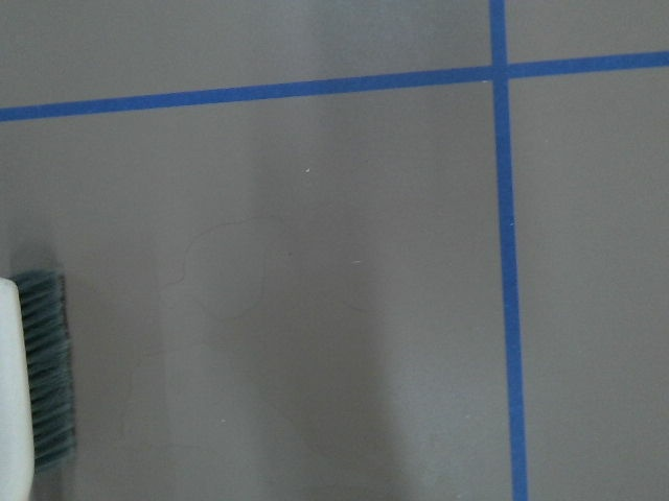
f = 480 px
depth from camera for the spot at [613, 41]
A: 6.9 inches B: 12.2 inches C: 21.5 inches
B: 12.2 inches
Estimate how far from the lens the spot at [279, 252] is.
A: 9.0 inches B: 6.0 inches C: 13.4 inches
C: 13.4 inches
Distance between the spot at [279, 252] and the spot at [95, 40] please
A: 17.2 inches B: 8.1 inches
B: 8.1 inches
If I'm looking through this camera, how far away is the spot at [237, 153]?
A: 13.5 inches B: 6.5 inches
A: 13.5 inches
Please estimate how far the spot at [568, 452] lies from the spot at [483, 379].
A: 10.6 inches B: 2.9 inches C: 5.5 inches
B: 2.9 inches
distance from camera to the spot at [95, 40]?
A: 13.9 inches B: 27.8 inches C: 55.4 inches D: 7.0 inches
A: 13.9 inches
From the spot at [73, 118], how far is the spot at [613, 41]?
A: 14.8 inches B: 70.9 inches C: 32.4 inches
A: 14.8 inches
